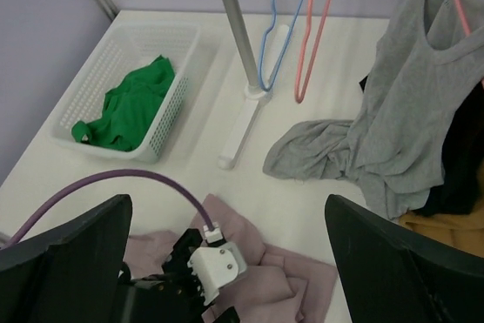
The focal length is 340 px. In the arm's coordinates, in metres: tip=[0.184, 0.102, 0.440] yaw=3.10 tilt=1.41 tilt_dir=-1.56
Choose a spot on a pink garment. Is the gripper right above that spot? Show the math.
Pink garment: pixel (281, 299)
Going straight down, the gripper lands at: (314, 308)
Offset right in the picture ≈ -0.043 m
Offset up in the picture ≈ 0.009 m
Picture right, in the arm's axes = (cos(yaw), sin(yaw)) = (cos(3.10), sin(3.10)) = (-0.999, 0.042)
Picture up, in the arm's axes = (-sin(yaw), cos(yaw)) = (-0.042, -0.999)
Move = offset right × picture right + offset up × picture up = -0.043 × (-0.999, 0.042) + 0.009 × (-0.042, -0.999) = (0.043, -0.011) m
Target = tip + move = (0.184, 0.102) + (0.043, -0.011) = (0.227, 0.091) m
Length of the move = √(0.043² + (-0.011)²) = 0.044 m
Lined up (within 0.02 m)? 0.044 ≥ 0.02, so no
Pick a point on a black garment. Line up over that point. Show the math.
Black garment: pixel (473, 134)
Going straight down, the gripper lands at: (314, 308)
Offset right in the picture ≈ 0.211 m
Offset up in the picture ≈ 0.152 m
Picture right, in the arm's axes = (cos(yaw), sin(yaw)) = (cos(3.10), sin(3.10)) = (-0.999, 0.042)
Picture up, in the arm's axes = (-sin(yaw), cos(yaw)) = (-0.042, -0.999)
Move = offset right × picture right + offset up × picture up = 0.211 × (-0.999, 0.042) + 0.152 × (-0.042, -0.999) = (-0.217, -0.143) m
Target = tip + move = (0.184, 0.102) + (-0.217, -0.143) = (-0.033, -0.041) m
Length of the move = √((-0.217)² + (-0.143)²) = 0.260 m
Lined up before the move (within 0.02 m)? 0.260 ≥ 0.02, so no
